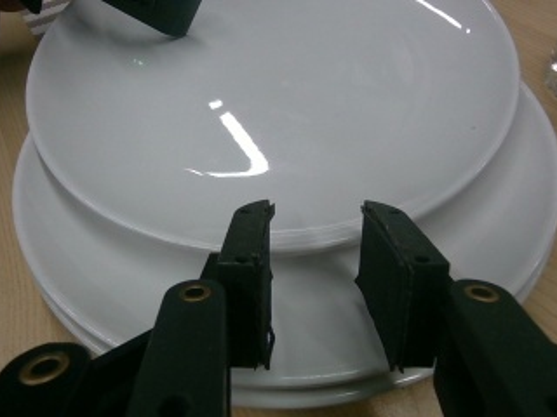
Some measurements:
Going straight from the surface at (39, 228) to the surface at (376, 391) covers 0.120 meters.
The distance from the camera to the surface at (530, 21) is 0.228 meters.
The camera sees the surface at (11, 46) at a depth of 0.247 meters.
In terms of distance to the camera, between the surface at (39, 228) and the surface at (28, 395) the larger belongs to the surface at (39, 228).
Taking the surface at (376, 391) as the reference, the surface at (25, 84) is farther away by 0.121 meters.
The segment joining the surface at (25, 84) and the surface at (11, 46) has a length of 0.052 meters.
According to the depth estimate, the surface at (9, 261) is 0.147 meters from the camera.
